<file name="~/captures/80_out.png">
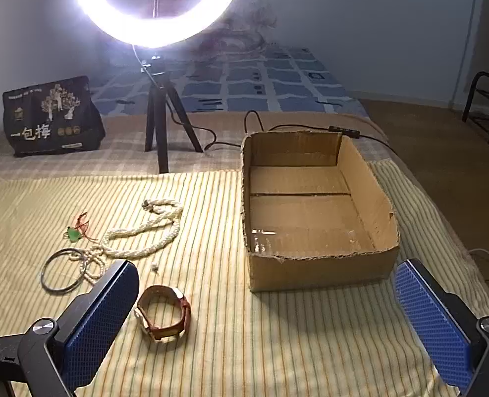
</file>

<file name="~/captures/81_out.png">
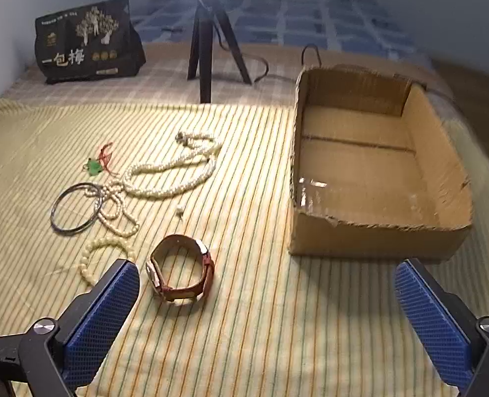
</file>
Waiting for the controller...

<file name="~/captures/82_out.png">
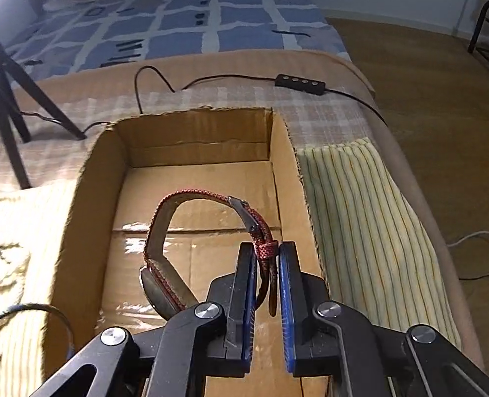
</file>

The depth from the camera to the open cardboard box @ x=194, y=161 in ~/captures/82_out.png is 30 cm.
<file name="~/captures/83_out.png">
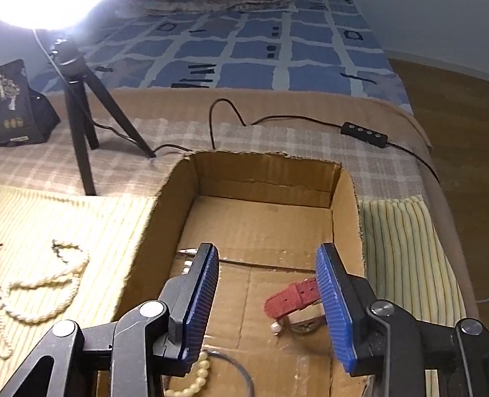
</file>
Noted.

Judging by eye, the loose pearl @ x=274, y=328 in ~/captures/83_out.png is 24 cm from the camera.
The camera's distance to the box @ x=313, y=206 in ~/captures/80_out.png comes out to 43 cm.
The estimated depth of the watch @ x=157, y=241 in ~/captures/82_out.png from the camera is 13 cm.
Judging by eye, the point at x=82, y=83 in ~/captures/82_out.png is 43 cm from the camera.
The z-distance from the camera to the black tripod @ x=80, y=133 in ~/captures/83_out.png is 32 cm.
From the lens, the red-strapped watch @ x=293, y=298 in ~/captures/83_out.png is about 21 cm away.
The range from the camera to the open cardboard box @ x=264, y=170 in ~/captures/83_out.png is 31 cm.
